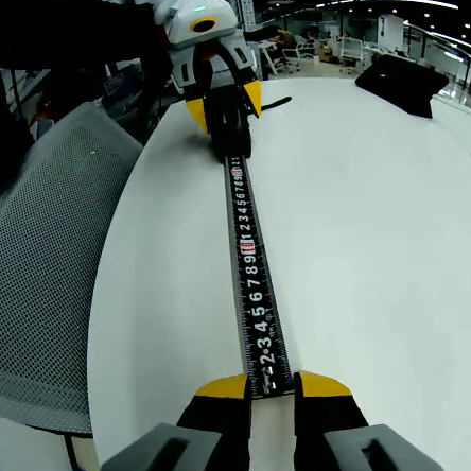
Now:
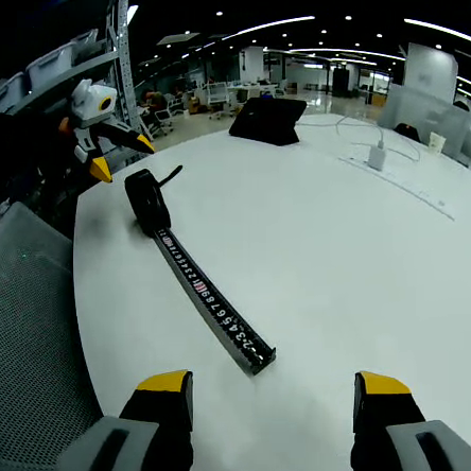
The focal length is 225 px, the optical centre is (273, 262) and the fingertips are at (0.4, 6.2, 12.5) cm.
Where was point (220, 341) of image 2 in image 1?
[238, 329]
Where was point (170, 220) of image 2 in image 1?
[251, 149]
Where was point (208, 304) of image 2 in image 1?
[245, 277]
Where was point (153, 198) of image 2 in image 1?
[233, 117]
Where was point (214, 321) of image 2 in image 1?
[242, 305]
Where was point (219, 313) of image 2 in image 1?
[253, 295]
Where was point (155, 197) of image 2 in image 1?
[236, 117]
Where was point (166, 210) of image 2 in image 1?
[247, 135]
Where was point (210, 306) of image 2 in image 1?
[247, 279]
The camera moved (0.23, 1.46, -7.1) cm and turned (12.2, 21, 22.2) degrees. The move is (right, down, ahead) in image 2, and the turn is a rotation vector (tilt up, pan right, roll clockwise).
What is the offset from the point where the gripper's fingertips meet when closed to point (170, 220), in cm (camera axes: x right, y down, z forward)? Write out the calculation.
In image 1: (251, 149)
Lens distortion: too large to triangulate
Depth: about 29.0 cm
Right of the camera: about -14.5 cm
Down from the camera: about -6.0 cm
From the fingertips = (right, down, depth) - fingertips = (-14.5, -6.0, 29.0) - (0.4, 6.2, 12.5) = (-14.9, -12.2, 16.5) cm
Between the fingers? no
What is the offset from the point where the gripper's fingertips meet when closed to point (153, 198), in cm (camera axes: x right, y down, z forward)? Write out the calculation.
In image 1: (233, 117)
Lens distortion: too large to triangulate
Depth: about 27.0 cm
Right of the camera: about -16.5 cm
Down from the camera: about -8.8 cm
From the fingertips = (right, down, depth) - fingertips = (-16.5, -8.8, 27.0) - (0.4, 6.2, 12.5) = (-16.9, -15.0, 14.5) cm
Between the fingers? no
